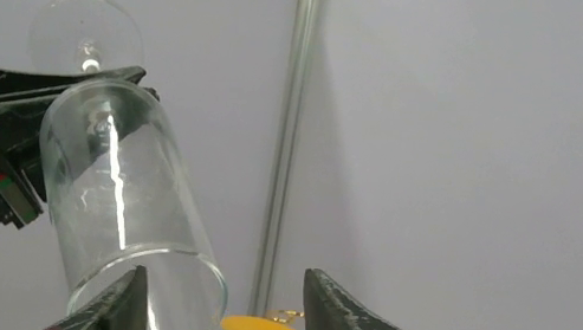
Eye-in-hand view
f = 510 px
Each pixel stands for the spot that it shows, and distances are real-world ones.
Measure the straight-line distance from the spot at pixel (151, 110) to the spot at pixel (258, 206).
77.3 centimeters

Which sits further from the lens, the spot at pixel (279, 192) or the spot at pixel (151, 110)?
The spot at pixel (279, 192)

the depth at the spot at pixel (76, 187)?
17.8 centimeters

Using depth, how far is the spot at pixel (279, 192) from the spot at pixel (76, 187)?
82.8 centimeters

